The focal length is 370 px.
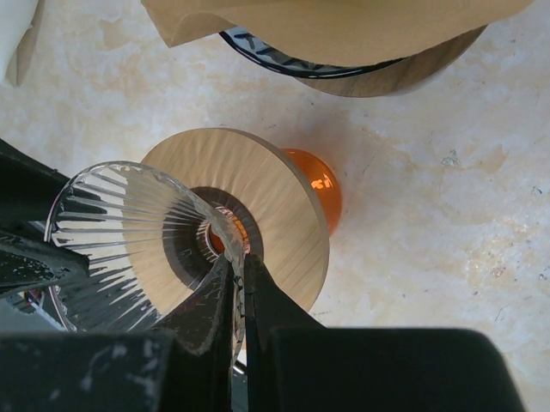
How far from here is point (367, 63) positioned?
0.08 meters

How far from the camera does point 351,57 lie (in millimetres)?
78

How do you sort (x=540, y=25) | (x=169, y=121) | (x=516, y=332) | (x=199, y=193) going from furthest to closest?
(x=169, y=121) > (x=516, y=332) > (x=540, y=25) > (x=199, y=193)

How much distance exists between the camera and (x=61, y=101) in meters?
0.40

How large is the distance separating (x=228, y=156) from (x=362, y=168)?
15.0cm

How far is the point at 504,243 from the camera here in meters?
0.27

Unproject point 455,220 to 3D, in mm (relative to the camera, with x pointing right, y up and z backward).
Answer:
(132, -10, -280)

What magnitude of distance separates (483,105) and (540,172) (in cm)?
5.8

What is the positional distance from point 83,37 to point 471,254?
1.345ft

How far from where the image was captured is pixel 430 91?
268 mm

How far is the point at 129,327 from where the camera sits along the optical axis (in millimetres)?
169

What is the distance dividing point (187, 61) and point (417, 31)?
29.6 cm

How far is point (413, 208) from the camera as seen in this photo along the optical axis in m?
0.29

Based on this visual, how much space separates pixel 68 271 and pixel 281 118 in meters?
0.21

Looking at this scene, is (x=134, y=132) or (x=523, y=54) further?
(x=134, y=132)

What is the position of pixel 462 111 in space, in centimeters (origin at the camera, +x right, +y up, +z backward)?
(13.0, 6.6, -26.4)

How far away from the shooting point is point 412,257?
29.6 centimetres

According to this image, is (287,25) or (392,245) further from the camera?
(392,245)

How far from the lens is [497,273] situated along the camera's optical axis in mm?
277

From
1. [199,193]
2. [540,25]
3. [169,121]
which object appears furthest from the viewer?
[169,121]

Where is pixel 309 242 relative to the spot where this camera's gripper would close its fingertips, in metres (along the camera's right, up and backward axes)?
(0.028, 0.005, -0.022)

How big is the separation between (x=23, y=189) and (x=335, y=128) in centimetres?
21.9

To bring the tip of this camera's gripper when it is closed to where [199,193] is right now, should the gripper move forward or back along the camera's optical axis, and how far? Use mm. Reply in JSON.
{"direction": "forward", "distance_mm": 38}

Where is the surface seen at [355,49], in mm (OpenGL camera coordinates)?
(16, 32, -77)

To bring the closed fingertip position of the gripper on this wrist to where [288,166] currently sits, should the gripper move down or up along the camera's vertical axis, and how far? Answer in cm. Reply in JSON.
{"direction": "up", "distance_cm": 3.9}

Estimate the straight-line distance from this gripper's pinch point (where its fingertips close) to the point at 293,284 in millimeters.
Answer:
41

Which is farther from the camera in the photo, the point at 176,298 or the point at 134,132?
the point at 134,132
